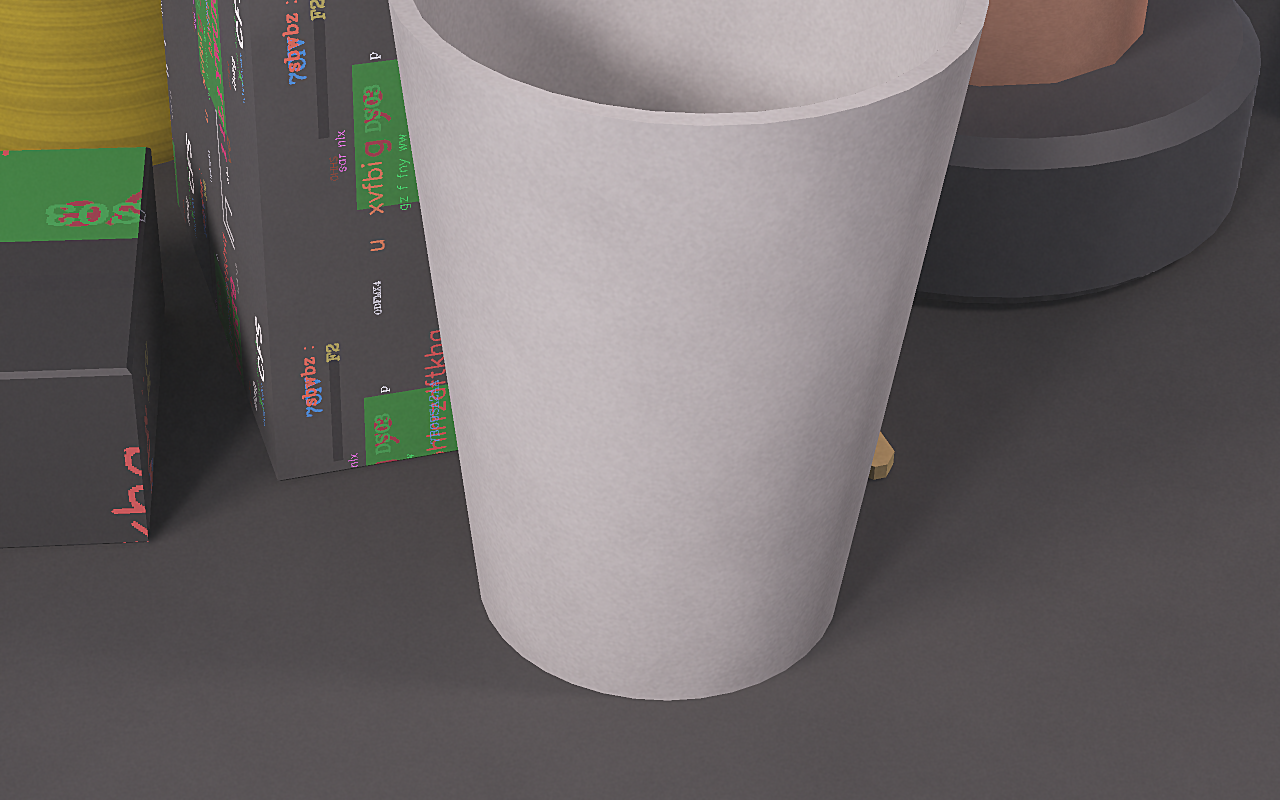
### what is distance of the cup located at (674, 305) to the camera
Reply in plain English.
About 337 millimetres.

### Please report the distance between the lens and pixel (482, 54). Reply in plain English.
Its depth is about 380 millimetres.

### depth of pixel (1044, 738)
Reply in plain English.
Depth: 385 millimetres.

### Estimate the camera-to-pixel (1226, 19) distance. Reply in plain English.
It's about 500 millimetres away.

